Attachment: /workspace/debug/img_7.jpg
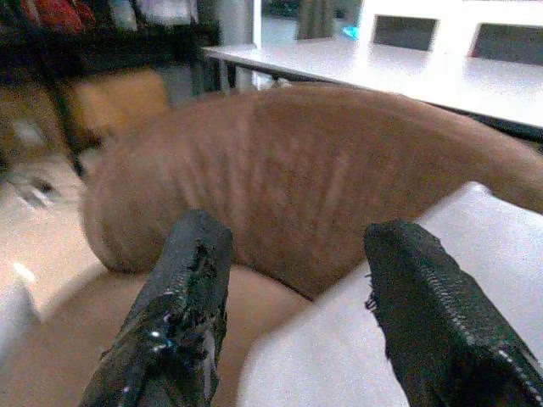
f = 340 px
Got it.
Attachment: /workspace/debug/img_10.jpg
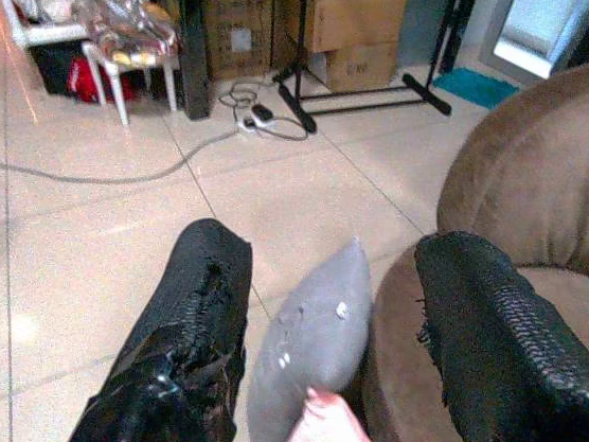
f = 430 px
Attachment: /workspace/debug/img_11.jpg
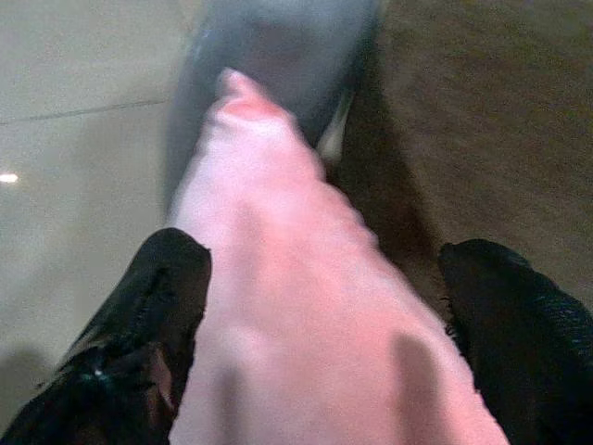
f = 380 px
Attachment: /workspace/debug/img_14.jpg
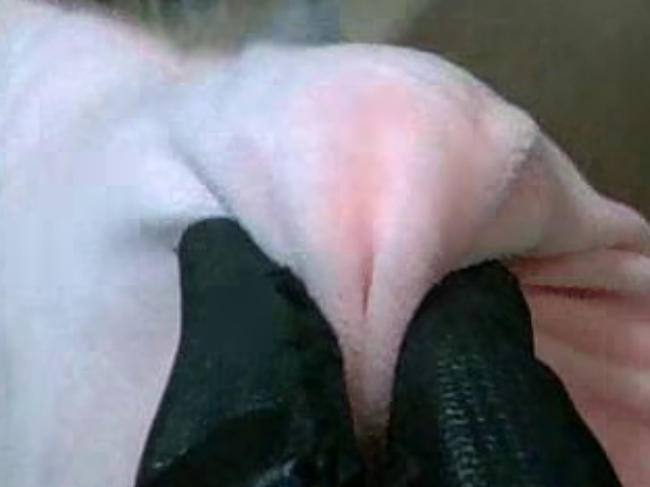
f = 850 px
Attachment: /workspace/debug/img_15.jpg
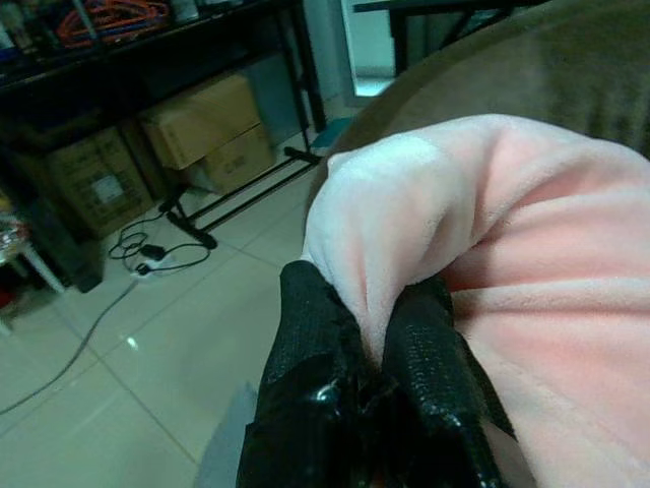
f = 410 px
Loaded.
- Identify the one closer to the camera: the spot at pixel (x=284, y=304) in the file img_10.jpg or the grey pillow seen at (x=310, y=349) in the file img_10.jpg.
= grey pillow seen at (x=310, y=349) in the file img_10.jpg
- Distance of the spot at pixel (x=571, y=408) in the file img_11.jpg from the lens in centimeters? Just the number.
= 6.1
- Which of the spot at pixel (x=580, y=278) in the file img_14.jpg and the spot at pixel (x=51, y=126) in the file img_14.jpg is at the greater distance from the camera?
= spot at pixel (x=51, y=126) in the file img_14.jpg
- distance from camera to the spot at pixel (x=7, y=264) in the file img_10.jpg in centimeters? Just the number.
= 113.9
